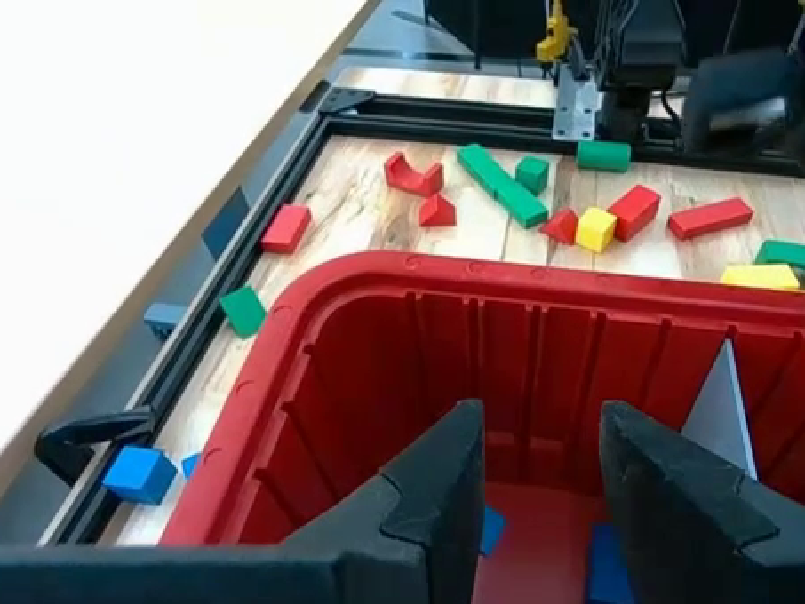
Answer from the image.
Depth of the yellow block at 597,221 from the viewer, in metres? 0.583 m
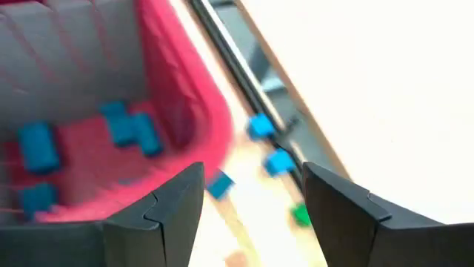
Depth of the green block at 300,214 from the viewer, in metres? 0.358 m
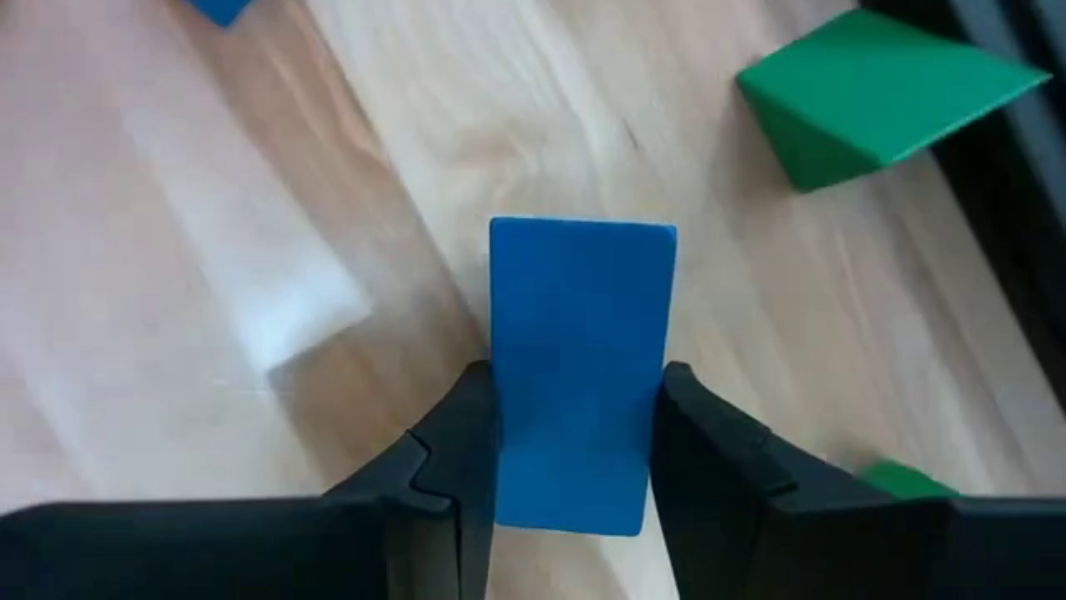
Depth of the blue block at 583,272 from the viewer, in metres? 0.089 m
